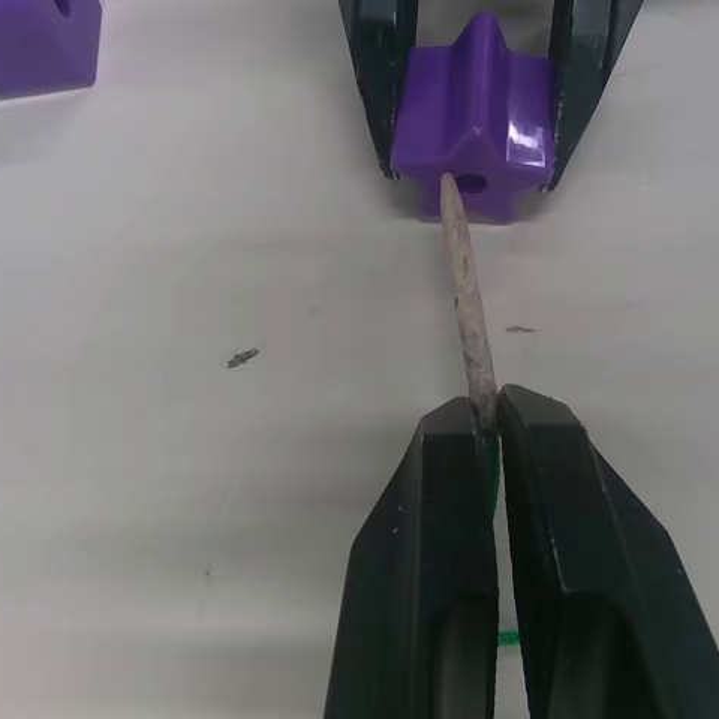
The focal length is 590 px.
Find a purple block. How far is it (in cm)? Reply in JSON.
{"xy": [472, 116], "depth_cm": 11.3}
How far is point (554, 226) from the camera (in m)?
0.135
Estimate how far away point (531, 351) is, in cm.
12.4
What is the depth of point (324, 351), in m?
0.129
